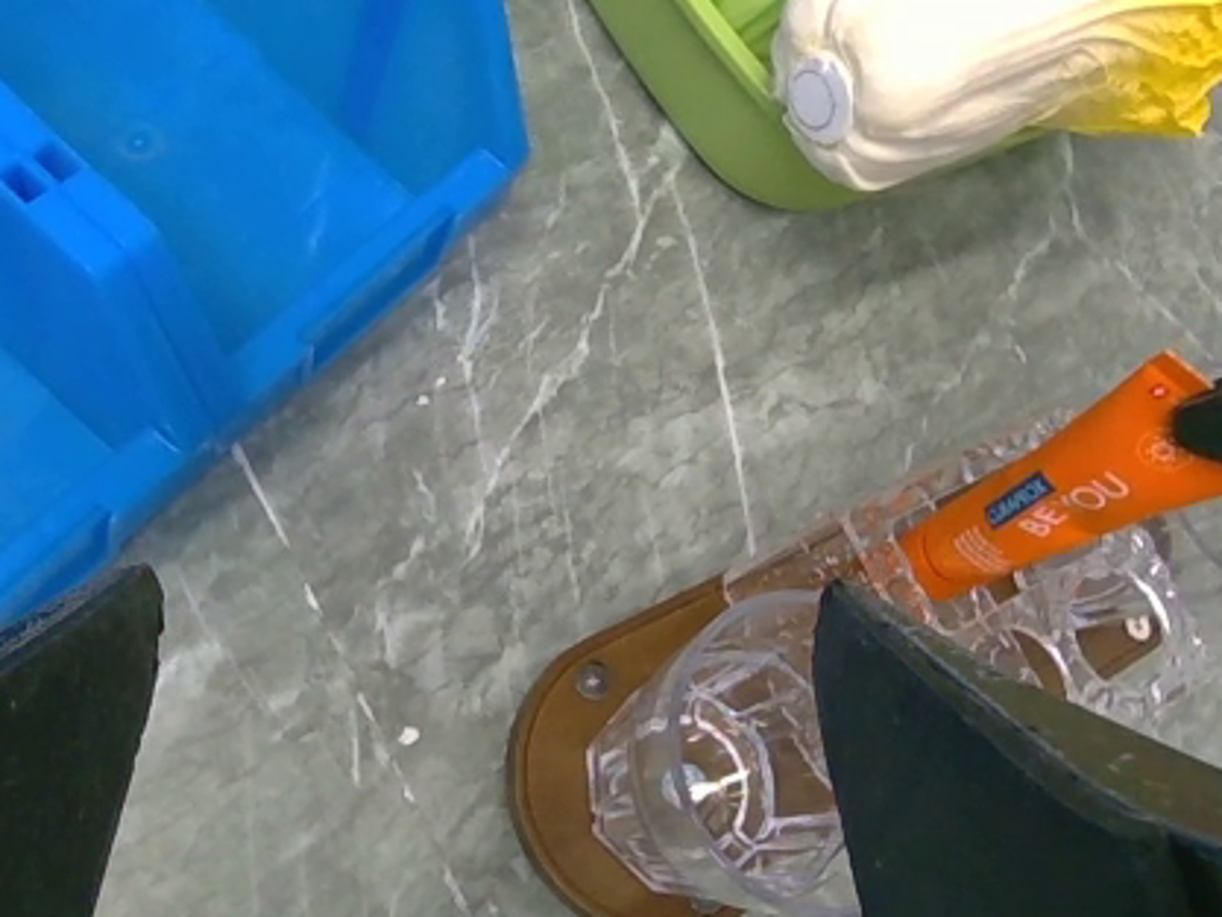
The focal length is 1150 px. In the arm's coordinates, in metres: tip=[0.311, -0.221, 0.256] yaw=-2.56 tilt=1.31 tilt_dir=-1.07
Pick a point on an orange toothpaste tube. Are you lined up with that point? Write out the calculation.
Orange toothpaste tube: at (1115, 467)
Going straight down, the gripper lands at: (279, 816)
Gap right in the image ≈ 0.205 m
Gap up in the image ≈ 0.088 m
Image right, in the arm's axes = (cos(yaw), sin(yaw)) = (cos(-2.56), sin(-2.56)) = (-0.836, -0.549)
Image up, in the arm's axes = (-sin(yaw), cos(yaw)) = (0.549, -0.836)
Move = gap right × image right + gap up × image up = 0.205 × (-0.836, -0.549) + 0.088 × (0.549, -0.836) = (-0.123, -0.186) m
Target = tip + move = (0.311, -0.221) + (-0.123, -0.186) = (0.188, -0.407) m
Distance to move = √((-0.123)² + (-0.186)²) = 0.223 m
Lined up (within 0.02 m)? 0.223 ≥ 0.02, so no
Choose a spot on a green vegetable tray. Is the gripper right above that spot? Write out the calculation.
Green vegetable tray: at (698, 71)
Going straight down, the gripper lands at: (279, 816)
Gap right in the image ≈ 0.128 m
Gap up in the image ≈ 0.283 m
Image right, in the arm's axes = (cos(yaw), sin(yaw)) = (cos(-2.56), sin(-2.56)) = (-0.836, -0.549)
Image up, in the arm's axes = (-sin(yaw), cos(yaw)) = (0.549, -0.836)
Move = gap right × image right + gap up × image up = 0.128 × (-0.836, -0.549) + 0.283 × (0.549, -0.836) = (0.048, -0.307) m
Target = tip + move = (0.311, -0.221) + (0.048, -0.307) = (0.359, -0.528) m
Distance to move = √(0.048² + (-0.307)²) = 0.311 m
Lined up (within 0.02 m)? 0.311 ≥ 0.02, so no
